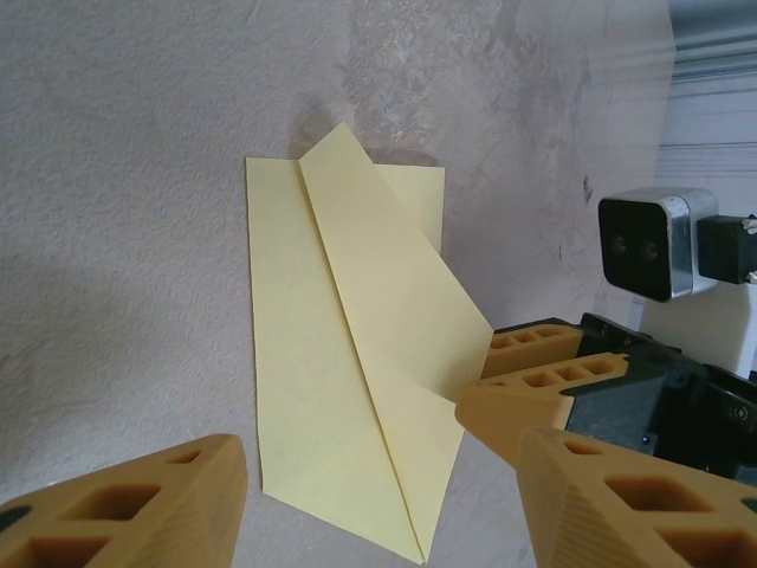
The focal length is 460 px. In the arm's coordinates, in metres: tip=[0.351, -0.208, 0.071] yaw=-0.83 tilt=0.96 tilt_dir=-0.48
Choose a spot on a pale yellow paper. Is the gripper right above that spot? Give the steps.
Pale yellow paper: pixel (421, 336)
Going straight down, the gripper lands at: (218, 385)
Gap right in the picture ≈ 0.079 m
Gap up in the picture ≈ -0.001 m
Picture right, in the arm's axes = (cos(yaw), sin(yaw)) = (cos(-0.83), sin(-0.83)) = (0.675, -0.738)
Picture up, in the arm's axes = (-sin(yaw), cos(yaw)) = (0.738, 0.675)
Move = gap right × picture right + gap up × picture up = 0.079 × (0.675, -0.738) + (-0.001) × (0.738, 0.675) = (0.053, -0.059) m
Goal = tip + move = (0.351, -0.208) + (0.053, -0.059) = (0.404, -0.267) m
Distance to move = √(0.053² + (-0.059)²) = 0.079 m
Lined up (within 0.02 m)? 0.079 ≥ 0.02, so no
